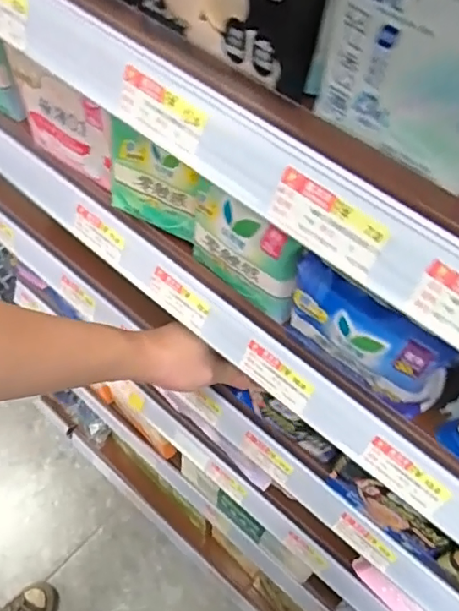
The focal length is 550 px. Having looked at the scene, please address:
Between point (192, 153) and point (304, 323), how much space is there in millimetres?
132

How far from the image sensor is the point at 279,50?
0.281 metres

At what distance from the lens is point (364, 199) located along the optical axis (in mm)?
267

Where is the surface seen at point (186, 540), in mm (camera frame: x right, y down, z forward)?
(-107, 587, 1293)

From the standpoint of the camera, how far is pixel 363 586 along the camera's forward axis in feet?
2.140

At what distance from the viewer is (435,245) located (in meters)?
0.253

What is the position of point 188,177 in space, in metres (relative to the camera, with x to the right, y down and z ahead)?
(-0.031, -0.092, 0.421)

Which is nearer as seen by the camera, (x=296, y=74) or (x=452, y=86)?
(x=452, y=86)

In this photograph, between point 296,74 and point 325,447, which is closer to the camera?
point 296,74

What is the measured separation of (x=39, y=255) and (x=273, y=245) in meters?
0.447

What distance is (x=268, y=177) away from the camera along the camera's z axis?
0.961 ft

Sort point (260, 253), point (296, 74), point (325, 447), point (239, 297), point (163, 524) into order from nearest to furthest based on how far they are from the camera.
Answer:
point (296, 74) → point (260, 253) → point (239, 297) → point (325, 447) → point (163, 524)

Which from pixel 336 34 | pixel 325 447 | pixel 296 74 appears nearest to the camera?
pixel 336 34

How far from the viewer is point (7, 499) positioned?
4.889 ft

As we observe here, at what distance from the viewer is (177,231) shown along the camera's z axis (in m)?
0.458

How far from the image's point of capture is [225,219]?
388mm

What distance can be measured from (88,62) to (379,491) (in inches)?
15.40

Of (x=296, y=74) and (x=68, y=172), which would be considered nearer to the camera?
(x=296, y=74)

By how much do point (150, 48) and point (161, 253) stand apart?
179 millimetres

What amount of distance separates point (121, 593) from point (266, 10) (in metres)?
1.434

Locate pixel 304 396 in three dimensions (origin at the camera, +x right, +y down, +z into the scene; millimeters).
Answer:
(58, 72, 417)

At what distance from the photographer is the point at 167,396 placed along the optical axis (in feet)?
2.569

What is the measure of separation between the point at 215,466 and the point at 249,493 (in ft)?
0.212
